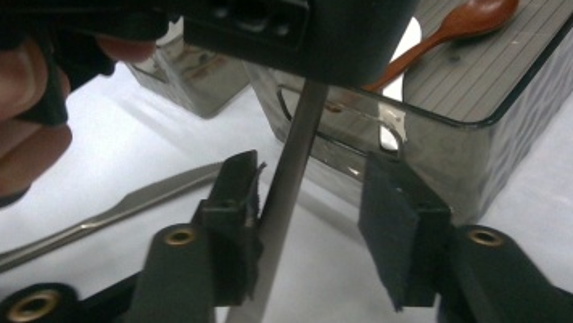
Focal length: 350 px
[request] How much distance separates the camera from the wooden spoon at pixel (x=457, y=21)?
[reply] 26.6 cm
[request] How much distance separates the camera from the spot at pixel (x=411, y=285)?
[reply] 9.7 cm
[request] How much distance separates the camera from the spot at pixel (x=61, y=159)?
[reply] 34.2 cm
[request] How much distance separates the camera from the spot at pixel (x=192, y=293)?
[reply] 7.0 cm
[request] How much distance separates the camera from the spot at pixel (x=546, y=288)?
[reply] 7.2 cm
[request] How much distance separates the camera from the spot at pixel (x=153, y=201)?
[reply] 25.5 cm
